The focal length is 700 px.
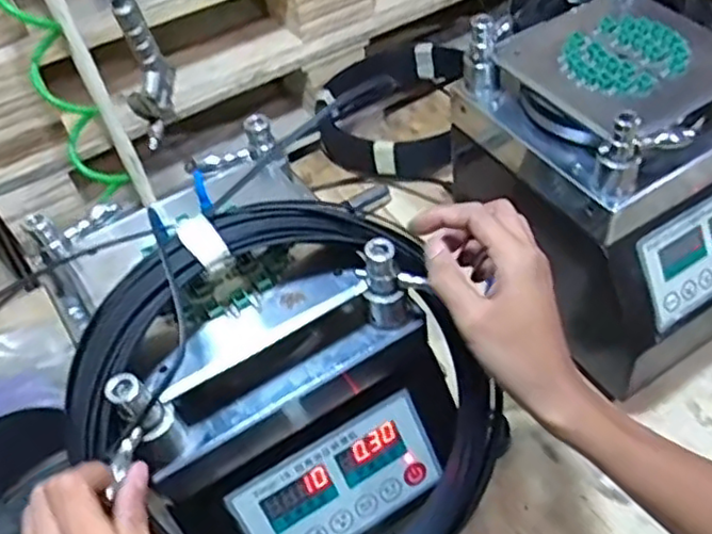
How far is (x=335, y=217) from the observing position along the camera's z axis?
0.473m

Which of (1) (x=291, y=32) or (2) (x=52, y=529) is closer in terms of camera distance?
(2) (x=52, y=529)

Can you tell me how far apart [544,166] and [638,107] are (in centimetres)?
8.9

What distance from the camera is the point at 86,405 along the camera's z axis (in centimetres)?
42.8

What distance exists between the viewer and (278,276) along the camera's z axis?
19.25 inches

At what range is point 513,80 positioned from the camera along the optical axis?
64.7 centimetres

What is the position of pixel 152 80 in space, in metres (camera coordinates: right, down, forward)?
(-0.187, -0.171, 0.703)

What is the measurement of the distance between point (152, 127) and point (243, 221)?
11.52 inches

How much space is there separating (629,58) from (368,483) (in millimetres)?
422

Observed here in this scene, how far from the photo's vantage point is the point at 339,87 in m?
1.187

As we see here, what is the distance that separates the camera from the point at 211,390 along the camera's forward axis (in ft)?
1.573

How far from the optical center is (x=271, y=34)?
107.5 centimetres

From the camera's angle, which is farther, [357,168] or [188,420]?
[357,168]

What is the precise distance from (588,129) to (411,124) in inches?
19.14

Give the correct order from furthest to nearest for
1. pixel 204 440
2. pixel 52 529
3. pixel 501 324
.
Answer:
pixel 204 440 → pixel 501 324 → pixel 52 529

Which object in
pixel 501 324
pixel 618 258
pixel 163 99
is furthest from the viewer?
pixel 163 99

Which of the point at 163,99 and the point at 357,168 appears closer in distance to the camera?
the point at 163,99

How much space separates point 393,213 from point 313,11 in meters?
0.305

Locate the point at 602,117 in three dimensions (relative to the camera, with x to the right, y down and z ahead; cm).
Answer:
(19.8, -11.8, 55.7)

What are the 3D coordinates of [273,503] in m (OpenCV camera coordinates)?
(-0.059, 0.171, 0.491)

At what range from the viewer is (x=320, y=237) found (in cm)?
47.5

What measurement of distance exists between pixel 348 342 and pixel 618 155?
255 millimetres

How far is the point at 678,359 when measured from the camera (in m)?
0.712
